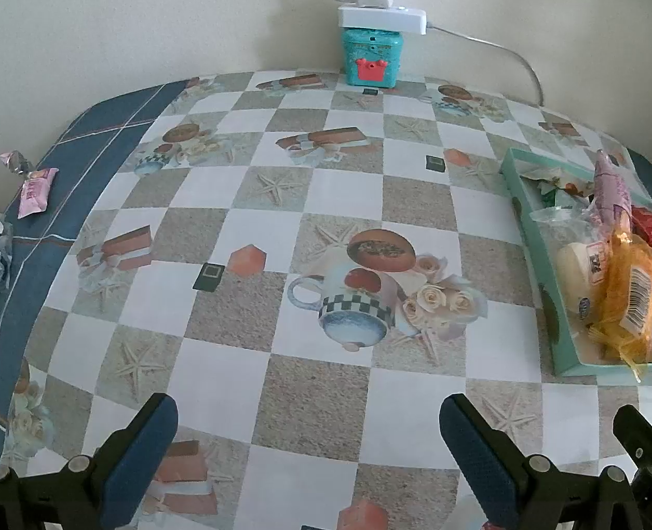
1. Camera-wise, pixel (267,63) or pixel (325,375), which is closer?
Pixel (325,375) is closer.
2. Please tell me the depth of pixel (336,152) as seen from the camera.
Around 0.316 m.
3. Estimate the camera's range to pixel (79,116).
Roughly 0.472 m.
4. From the camera, how far is pixel (82,349)?
Somewhere near 0.201 m.
5. Tell me the distance from the camera to pixel (215,311).
0.220 m, roughly.
6. What's the range from the camera to pixel (242,337)?
I'd say 0.208 m.
7. Kindly provide the distance between pixel (242,337) and pixel (325,375).
My estimate is 0.062 m.
